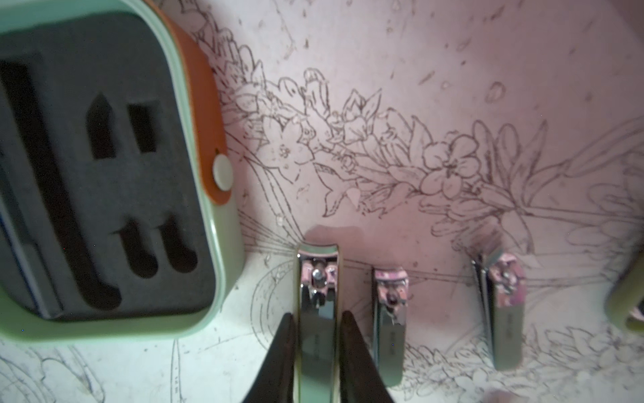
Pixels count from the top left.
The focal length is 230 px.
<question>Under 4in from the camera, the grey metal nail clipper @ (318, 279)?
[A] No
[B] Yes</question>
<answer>B</answer>
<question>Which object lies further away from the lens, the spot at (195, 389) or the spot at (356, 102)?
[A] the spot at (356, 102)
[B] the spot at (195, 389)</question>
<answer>B</answer>
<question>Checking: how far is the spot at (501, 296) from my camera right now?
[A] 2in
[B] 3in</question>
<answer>B</answer>
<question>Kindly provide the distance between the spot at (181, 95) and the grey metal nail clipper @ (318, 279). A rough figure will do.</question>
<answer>3in</answer>
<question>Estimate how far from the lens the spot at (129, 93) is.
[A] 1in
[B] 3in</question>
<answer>B</answer>
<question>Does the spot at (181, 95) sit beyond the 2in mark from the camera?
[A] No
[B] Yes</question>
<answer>B</answer>
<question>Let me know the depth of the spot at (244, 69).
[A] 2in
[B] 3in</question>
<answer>B</answer>
